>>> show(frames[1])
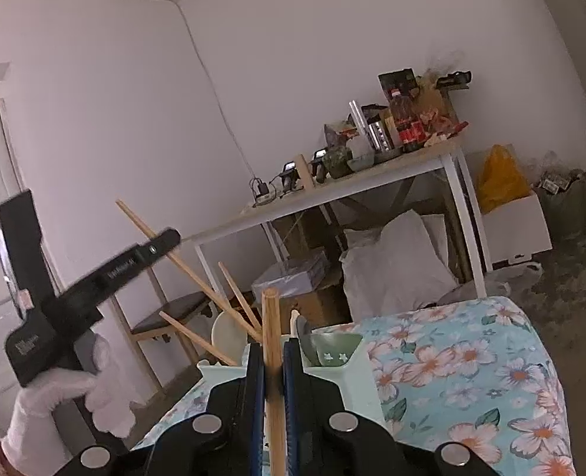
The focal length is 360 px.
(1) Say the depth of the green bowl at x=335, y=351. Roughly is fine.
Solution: 34 centimetres
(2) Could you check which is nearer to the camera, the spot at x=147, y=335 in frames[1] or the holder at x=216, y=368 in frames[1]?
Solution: the holder at x=216, y=368 in frames[1]
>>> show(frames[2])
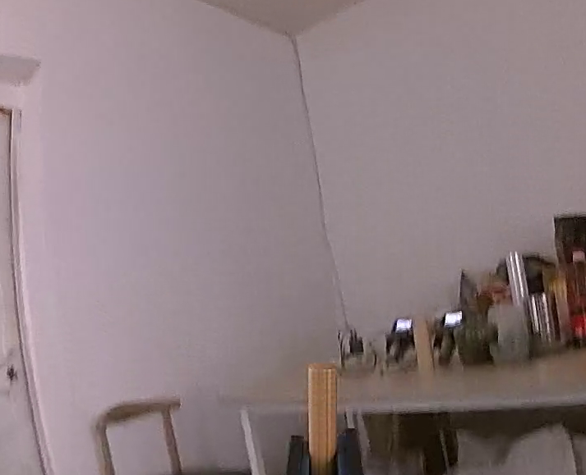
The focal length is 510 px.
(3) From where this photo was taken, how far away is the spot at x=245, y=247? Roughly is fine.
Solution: 244 centimetres
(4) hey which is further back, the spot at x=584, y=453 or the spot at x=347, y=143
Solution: the spot at x=347, y=143
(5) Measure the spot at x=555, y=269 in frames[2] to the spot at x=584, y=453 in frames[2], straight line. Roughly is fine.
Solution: 73 centimetres
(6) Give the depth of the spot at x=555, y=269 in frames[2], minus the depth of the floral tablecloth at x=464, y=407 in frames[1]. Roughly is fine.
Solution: 142 centimetres
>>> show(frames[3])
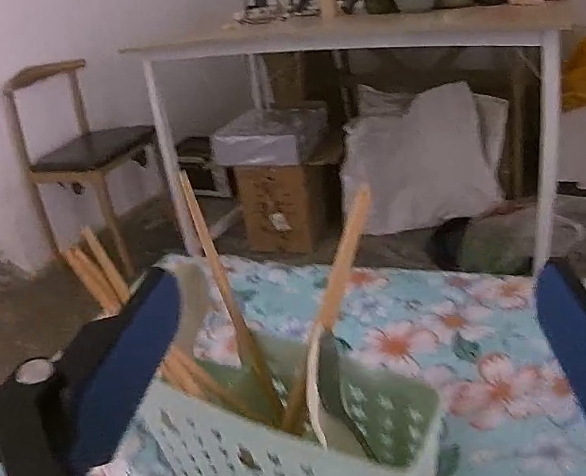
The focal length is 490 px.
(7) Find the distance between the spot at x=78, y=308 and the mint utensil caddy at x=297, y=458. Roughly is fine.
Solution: 141 centimetres
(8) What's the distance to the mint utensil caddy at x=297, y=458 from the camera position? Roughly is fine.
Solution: 22 centimetres
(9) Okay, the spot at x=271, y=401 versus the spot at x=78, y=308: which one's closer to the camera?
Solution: the spot at x=271, y=401
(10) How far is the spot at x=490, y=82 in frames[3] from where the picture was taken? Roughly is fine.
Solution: 160 centimetres
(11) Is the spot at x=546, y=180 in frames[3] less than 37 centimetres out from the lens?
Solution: no
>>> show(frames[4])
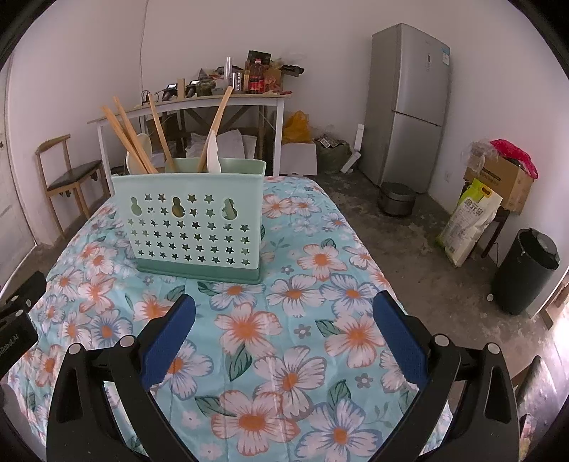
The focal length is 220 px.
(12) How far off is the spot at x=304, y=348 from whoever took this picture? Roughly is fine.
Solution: 20 centimetres
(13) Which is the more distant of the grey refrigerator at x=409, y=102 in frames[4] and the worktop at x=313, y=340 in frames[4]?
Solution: the grey refrigerator
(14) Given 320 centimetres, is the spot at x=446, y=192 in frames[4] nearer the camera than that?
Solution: yes
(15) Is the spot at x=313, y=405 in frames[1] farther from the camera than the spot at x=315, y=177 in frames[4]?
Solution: no
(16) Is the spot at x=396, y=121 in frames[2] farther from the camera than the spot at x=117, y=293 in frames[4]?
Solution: yes
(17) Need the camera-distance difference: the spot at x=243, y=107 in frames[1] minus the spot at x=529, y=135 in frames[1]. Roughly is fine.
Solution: 95 centimetres
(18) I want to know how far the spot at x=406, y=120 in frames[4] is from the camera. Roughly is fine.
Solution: 145 centimetres
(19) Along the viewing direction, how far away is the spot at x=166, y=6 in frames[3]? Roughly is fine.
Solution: 201 centimetres
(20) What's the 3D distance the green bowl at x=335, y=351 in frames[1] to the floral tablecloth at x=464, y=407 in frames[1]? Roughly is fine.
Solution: 16 centimetres
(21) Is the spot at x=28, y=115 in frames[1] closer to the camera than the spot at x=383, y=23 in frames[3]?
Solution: no
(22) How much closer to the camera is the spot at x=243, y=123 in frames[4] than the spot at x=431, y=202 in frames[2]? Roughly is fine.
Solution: 60 centimetres
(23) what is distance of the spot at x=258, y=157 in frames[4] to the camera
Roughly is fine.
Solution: 164 centimetres
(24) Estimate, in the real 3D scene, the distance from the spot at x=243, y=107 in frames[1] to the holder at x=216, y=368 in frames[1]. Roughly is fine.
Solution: 265 centimetres
